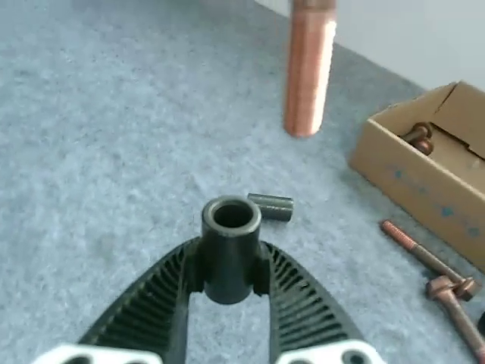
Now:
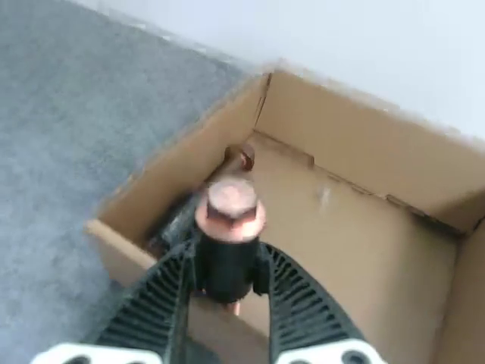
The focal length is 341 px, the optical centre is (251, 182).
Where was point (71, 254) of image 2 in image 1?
[324, 150]
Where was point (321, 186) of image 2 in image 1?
[472, 162]
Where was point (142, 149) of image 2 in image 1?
[357, 116]
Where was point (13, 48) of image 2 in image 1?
[280, 52]
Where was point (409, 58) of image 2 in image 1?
out of view
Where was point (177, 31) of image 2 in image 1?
[378, 61]
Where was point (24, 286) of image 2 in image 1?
[303, 155]
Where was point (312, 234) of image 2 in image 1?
[464, 181]
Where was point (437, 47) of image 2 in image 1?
out of view
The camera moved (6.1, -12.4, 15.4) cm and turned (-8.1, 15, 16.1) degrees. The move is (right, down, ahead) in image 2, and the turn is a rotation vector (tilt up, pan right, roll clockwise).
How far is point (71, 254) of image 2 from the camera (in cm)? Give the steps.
Same point in image 1: (324, 150)
Lens distortion: small
Without the rotation = (324, 150) rotated by (8.1, -15, -16.1) degrees = (217, 95)
Shift in y = 95 - 254 = -159 px
Pixels from centre = 95 - 182 = -87 px
Depth = (focal length * move down - pixels from centre * move ahead) / shift = (341 * (-12.4) - (-87) * 15.4) / (-159) = (-4228.4 - (-1339.8)) / (-159) = -2888.6 / (-159) = 18.2 cm
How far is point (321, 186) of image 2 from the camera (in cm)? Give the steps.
Same point in image 1: (472, 162)
Lens distortion: small
Without the rotation = (472, 162) rotated by (8.1, -15, -16.1) degrees = (348, 75)
Shift in y = 75 - 186 = -111 px
Pixels from centre = 75 - 182 = -107 px
Depth = (focal length * move down - pixels from centre * move ahead) / shift = (341 * (-12.4) - (-107) * 15.4) / (-111) = (-4228.4 - (-1647.8)) / (-111) = -2580.6 / (-111) = 23.2 cm
